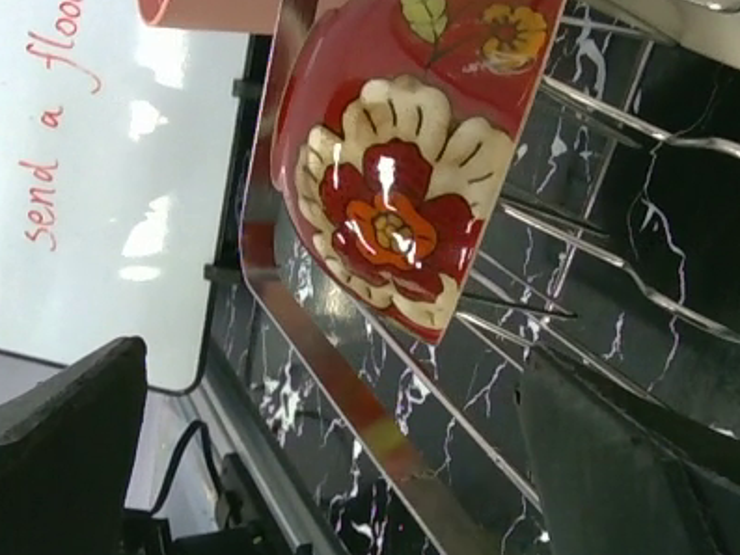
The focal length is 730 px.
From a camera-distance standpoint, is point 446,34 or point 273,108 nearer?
point 446,34

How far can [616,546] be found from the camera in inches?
3.93

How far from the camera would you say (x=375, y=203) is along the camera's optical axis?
0.587ft

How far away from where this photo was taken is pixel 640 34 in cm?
25.3

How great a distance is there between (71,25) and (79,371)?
47.6 centimetres

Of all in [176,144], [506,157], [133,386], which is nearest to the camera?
[133,386]

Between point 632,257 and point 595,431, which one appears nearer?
point 595,431

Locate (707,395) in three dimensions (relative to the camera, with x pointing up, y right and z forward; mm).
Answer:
(-37, 106, 235)

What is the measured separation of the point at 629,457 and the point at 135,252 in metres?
0.53

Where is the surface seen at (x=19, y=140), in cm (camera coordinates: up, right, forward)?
(10.6, -27.2, 54.9)

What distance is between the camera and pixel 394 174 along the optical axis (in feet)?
0.57

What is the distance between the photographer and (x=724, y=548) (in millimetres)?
72

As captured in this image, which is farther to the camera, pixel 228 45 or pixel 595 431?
pixel 228 45

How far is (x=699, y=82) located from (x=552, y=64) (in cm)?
6.9

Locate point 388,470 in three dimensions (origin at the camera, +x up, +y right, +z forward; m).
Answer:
(-0.049, 0.005, 0.185)

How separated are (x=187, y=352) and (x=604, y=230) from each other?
16.39 inches

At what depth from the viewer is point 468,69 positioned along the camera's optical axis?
168 mm

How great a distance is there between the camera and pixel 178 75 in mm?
528

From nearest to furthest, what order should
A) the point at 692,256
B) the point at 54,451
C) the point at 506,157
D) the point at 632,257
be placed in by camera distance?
the point at 54,451 < the point at 506,157 < the point at 692,256 < the point at 632,257

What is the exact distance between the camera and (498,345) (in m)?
0.32

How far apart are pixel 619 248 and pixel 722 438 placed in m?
0.18

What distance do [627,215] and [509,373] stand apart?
88 millimetres

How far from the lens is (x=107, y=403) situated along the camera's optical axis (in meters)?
0.12
